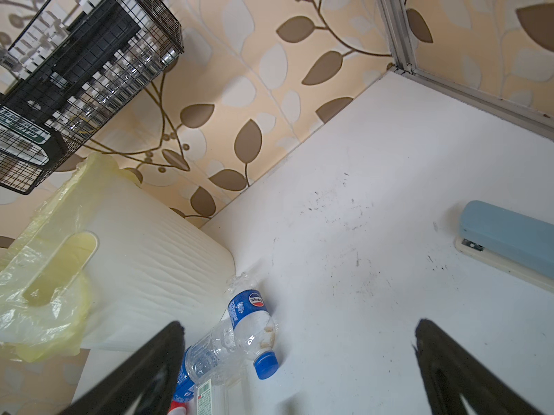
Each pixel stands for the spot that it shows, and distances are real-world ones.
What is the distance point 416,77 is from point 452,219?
35.4 centimetres

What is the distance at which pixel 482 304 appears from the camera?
0.754 feet

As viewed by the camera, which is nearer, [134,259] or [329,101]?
[134,259]

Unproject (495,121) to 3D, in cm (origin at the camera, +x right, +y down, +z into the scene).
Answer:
(32.6, -12.0, 31.6)

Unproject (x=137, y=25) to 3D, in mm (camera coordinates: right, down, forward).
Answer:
(-184, -227, 324)

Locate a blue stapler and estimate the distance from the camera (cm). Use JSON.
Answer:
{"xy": [535, 248], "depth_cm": 18.2}

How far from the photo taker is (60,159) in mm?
415

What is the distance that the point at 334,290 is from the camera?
347mm

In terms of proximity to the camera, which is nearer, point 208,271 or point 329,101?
point 208,271

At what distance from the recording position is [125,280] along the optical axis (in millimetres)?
345

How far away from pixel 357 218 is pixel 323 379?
0.222 meters

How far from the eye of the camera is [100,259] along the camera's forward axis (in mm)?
325

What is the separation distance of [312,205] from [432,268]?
239 millimetres

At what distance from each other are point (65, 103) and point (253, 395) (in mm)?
479

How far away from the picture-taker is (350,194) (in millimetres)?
422

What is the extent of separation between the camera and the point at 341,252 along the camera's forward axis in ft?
1.223

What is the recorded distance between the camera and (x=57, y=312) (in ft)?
0.980

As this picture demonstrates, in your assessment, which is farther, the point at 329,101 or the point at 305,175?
the point at 329,101
